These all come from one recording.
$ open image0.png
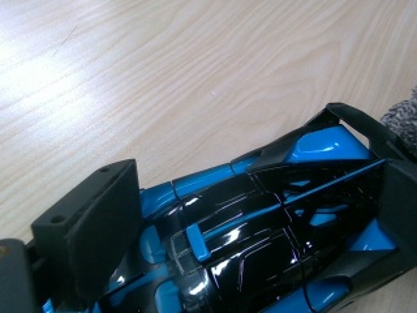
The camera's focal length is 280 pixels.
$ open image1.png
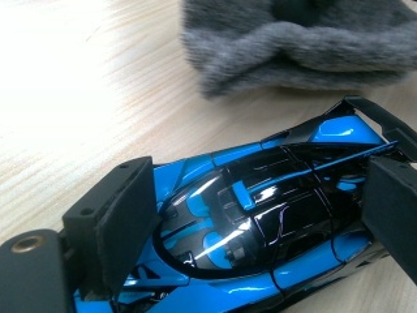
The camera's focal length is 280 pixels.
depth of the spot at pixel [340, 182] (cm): 10.5
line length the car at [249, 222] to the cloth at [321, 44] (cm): 10.2
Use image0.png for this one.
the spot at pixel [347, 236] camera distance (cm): 8.8
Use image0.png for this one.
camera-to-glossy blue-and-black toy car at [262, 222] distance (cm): 8.1
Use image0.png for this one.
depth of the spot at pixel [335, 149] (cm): 11.0
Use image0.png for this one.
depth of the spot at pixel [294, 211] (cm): 8.2
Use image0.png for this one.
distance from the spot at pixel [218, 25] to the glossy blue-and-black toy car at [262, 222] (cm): 19.7
